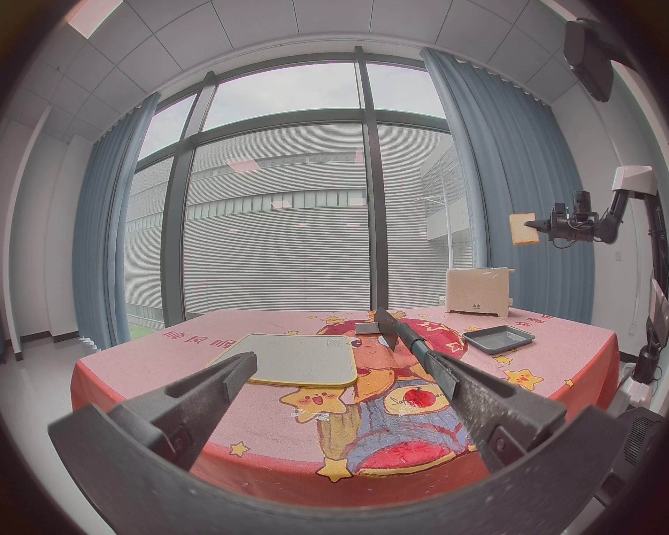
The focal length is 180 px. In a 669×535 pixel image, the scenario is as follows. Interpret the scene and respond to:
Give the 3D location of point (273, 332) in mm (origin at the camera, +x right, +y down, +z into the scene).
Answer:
(-161, 168, 441)

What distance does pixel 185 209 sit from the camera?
1.120m

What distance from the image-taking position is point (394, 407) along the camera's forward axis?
0.571 feet

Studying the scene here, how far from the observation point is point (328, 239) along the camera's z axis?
3.581 feet

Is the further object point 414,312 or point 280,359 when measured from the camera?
point 414,312

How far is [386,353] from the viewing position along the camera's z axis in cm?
32.2

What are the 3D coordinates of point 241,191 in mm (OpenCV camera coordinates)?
(-648, -526, 1107)

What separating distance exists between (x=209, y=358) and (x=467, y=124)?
1.577 meters

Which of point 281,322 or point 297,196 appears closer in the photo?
point 281,322

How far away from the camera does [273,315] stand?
2.009 ft

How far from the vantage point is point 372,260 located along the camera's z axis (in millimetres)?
1028

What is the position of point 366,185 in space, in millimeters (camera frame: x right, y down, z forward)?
(198, -529, 1086)

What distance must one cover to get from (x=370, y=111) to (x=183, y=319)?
1.987 meters

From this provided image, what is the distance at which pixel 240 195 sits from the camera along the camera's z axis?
1.107 meters

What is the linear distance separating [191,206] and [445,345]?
1.684m

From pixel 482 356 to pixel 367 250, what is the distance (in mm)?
880

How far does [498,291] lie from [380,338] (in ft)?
1.403

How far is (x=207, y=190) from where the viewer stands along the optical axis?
111.9cm

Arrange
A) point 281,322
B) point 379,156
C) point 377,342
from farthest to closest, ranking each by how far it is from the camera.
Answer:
point 379,156, point 281,322, point 377,342

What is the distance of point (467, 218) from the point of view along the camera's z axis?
3.334 ft

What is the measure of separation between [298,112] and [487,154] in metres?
1.279

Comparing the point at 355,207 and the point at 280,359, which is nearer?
the point at 280,359

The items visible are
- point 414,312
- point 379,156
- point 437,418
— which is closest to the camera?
point 437,418
